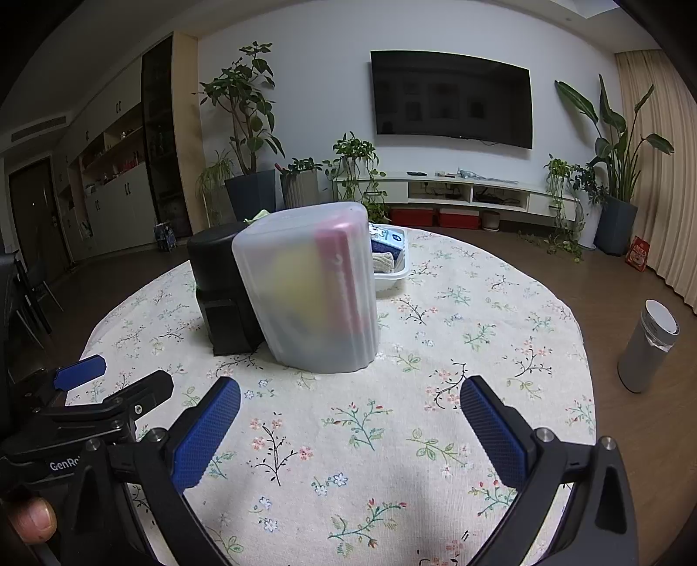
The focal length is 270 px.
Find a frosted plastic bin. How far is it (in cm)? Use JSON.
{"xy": [303, 262], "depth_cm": 17.8}
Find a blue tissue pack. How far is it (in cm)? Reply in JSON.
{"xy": [383, 238], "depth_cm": 36.8}
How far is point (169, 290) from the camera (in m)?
0.383
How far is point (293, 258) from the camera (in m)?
0.178
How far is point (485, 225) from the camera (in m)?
1.898
